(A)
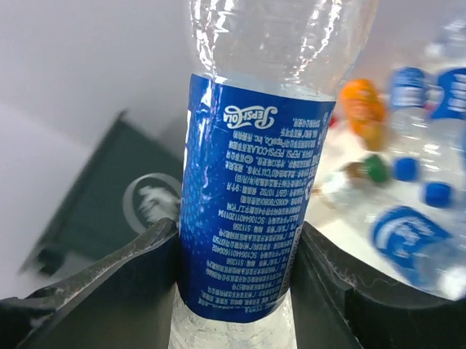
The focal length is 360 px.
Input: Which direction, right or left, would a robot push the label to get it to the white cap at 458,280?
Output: Right.
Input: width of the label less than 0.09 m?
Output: Yep.
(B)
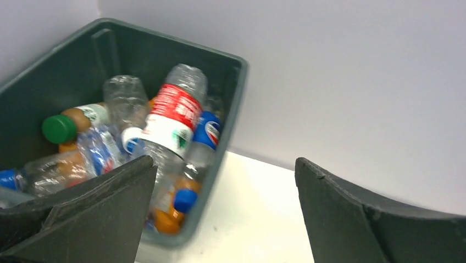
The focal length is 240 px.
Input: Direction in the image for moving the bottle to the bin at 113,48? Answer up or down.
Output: Up.
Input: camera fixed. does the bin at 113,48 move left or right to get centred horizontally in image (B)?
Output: Right.
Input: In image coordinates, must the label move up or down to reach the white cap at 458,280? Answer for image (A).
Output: Down.
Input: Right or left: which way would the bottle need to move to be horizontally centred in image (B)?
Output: Right.
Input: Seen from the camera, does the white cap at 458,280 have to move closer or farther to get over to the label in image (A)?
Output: Closer.
